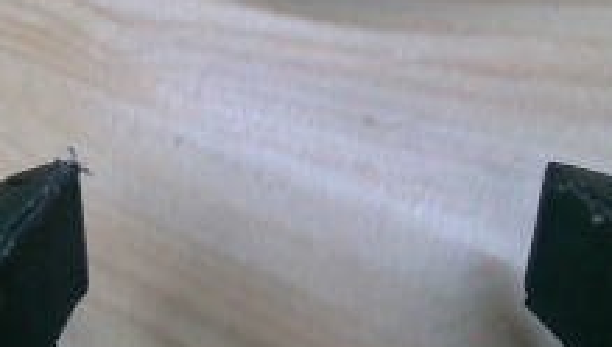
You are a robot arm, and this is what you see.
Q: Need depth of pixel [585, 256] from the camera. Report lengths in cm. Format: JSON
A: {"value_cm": 8.3}
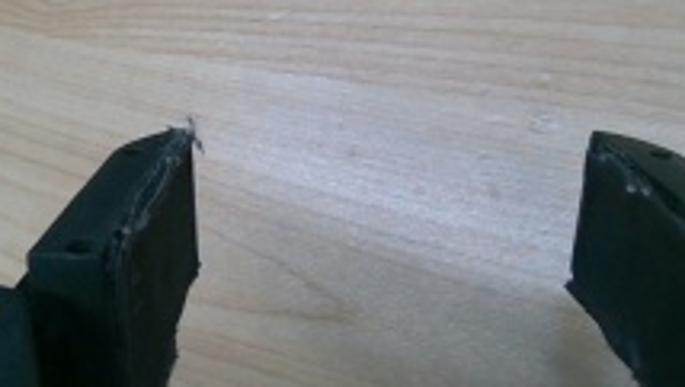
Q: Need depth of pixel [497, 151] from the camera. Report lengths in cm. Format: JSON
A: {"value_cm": 13.5}
